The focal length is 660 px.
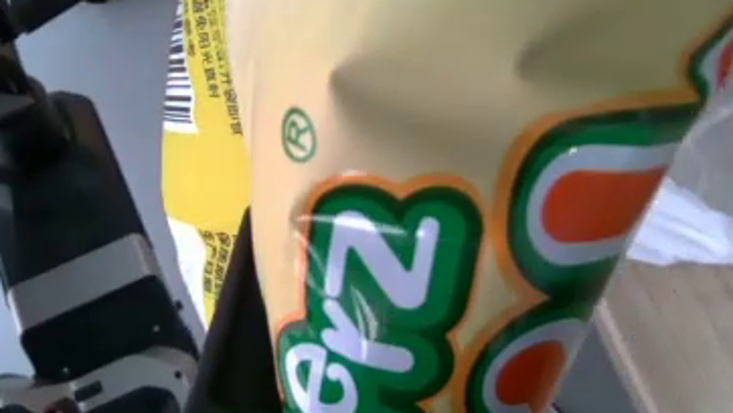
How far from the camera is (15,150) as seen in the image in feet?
2.064

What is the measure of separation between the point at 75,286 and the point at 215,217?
577 millimetres

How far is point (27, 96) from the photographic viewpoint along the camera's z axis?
59.3cm

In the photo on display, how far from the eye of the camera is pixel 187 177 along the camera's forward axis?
0.123 meters

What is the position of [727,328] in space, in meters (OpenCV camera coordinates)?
(0.281, 0.098, 0.562)

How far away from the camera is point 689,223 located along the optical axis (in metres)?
0.548

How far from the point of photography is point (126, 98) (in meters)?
1.620

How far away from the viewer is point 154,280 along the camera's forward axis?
25.27 inches

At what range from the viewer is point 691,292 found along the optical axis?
0.577 m

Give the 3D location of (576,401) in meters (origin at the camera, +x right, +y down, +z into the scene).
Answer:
(0.353, 0.337, 1.178)

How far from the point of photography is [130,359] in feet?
1.947

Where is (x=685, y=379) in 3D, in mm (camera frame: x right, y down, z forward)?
(247, 137, 552)

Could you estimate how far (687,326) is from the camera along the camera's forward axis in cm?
56.8
